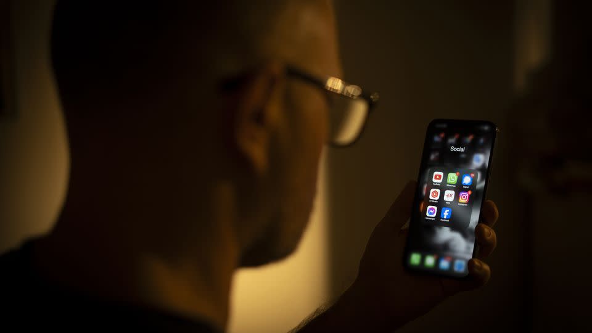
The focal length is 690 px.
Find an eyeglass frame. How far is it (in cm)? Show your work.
Location: (325, 87)
Opposite edges: (222, 82), (374, 105)
Size in the image = sqrt((374 - 222)**2 + (105 - 82)**2) = 154 px
Real size ~ 10.7 cm
Depth = focal length * real size / size in the image = 690 * 10.7 / 154 = 47.9 cm
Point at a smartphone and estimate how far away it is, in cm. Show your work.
Location: (449, 197)
Opposite edges: (433, 273), (466, 120)
Size in the image = sqrt((466 - 433)**2 + (273 - 120)**2) = 157 px
Real size ~ 13.5 cm
Depth = focal length * real size / size in the image = 690 * 13.5 / 157 = 59.3 cm
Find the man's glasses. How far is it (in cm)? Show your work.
Location: (341, 106)
Opposite edges: (290, 66), (361, 131)
Size in the image = sqrt((361 - 290)**2 + (131 - 66)**2) = 96 px
Real size ~ 7.3 cm
Depth = focal length * real size / size in the image = 690 * 7.3 / 96 = 52.5 cm
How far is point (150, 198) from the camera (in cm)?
44.7
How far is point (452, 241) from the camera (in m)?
0.582
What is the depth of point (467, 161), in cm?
59.3
